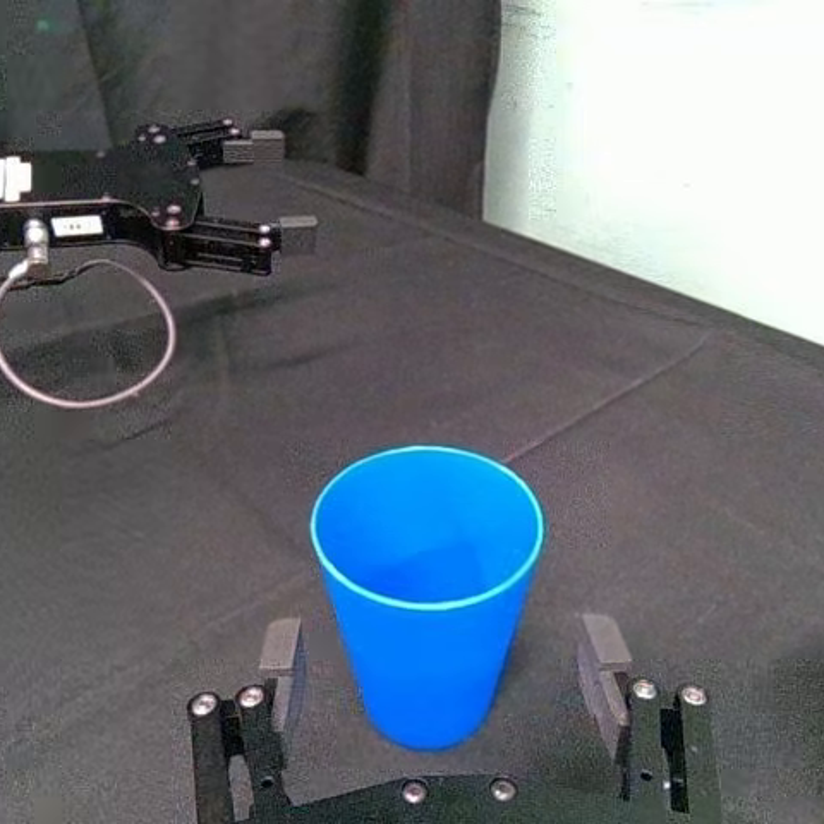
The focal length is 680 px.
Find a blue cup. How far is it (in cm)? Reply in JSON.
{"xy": [428, 533], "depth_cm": 22.7}
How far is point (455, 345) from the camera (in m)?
0.432
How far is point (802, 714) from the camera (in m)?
0.223
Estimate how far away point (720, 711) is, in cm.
22.5
